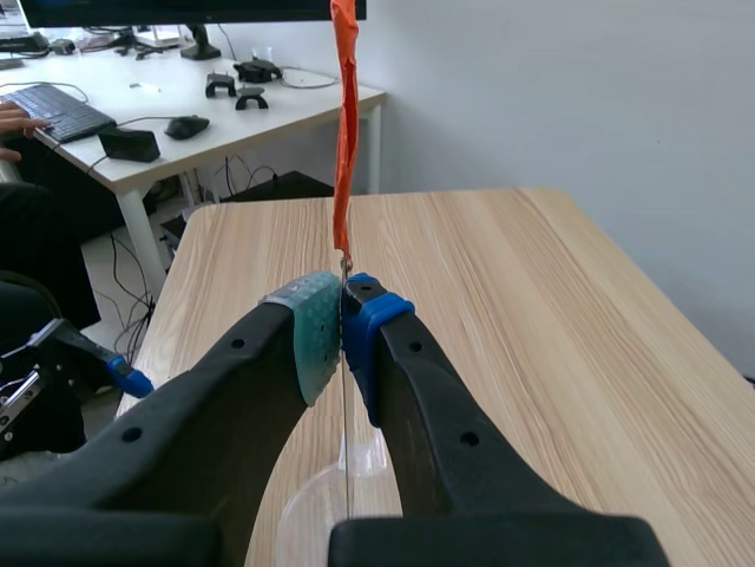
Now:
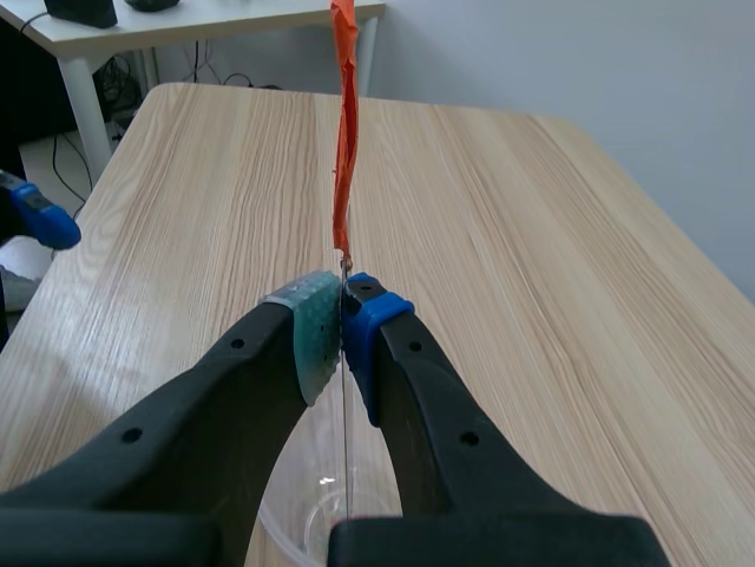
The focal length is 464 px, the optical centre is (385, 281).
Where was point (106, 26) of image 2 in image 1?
[152, 159]
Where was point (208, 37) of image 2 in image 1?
[235, 151]
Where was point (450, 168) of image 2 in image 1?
[444, 255]
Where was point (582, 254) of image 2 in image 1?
[563, 326]
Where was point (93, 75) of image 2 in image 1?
[143, 199]
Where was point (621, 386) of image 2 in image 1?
[594, 451]
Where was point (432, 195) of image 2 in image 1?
[429, 285]
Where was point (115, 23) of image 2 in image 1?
[158, 155]
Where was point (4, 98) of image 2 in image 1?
[69, 207]
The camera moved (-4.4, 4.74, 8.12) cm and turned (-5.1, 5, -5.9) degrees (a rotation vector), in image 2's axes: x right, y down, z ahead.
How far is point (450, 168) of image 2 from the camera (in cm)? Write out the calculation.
Match in image 1: (444, 255)
Lens distortion: small
With the camera's turn undone = (444, 255) rotated by (5.1, -5, 5.9) degrees = (408, 218)
Disparity in y = 218 − 168 = 50 px
Pixels from centre = 218 − 281 = -63 px
Depth = (focal length × move down − pixels from centre × move ahead) ÷ disparity = (464 × 4.74 − (-63) × 8.12) ÷ 50 = (2199.36 − (-511.56)) ÷ 50 = 2710.92 ÷ 50 = 54.2 cm
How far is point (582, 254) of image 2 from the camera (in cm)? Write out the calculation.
Match in image 1: (563, 326)
Lens distortion: small
With the camera's turn undone = (563, 326) rotated by (5.1, -5, 5.9) degrees = (514, 299)
Disparity in x = 514 − 582 = -68 px
Pixels from centre = 514 − 385 = 129 px
Depth = (focal length × move right − pixels from centre × move ahead) ÷ disparity = (464 × (-4.4) − 129 × 8.12) ÷ (-68) = (-2041.6 − 1047.48) ÷ (-68) = -3089.08 ÷ (-68) = 45.4 cm
